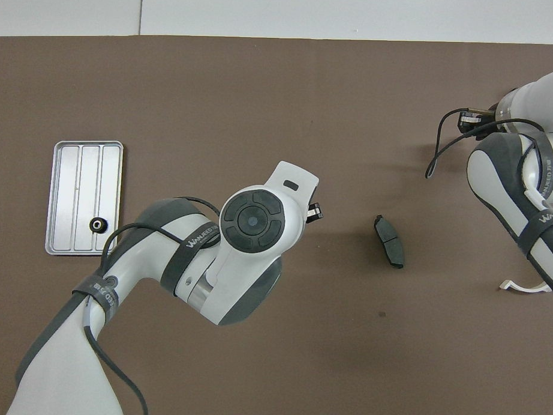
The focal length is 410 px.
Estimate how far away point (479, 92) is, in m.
0.922
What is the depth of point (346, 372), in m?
0.833
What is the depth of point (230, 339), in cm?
84.3
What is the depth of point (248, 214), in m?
0.446
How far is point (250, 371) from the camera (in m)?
0.827
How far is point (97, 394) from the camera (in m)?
0.362
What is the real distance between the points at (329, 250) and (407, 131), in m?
0.309
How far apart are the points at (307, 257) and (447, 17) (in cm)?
63.3
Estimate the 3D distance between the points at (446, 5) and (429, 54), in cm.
13.2
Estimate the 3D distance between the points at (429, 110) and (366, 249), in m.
0.335
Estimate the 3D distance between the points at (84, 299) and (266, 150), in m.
0.537
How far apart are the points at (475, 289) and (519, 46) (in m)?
0.553
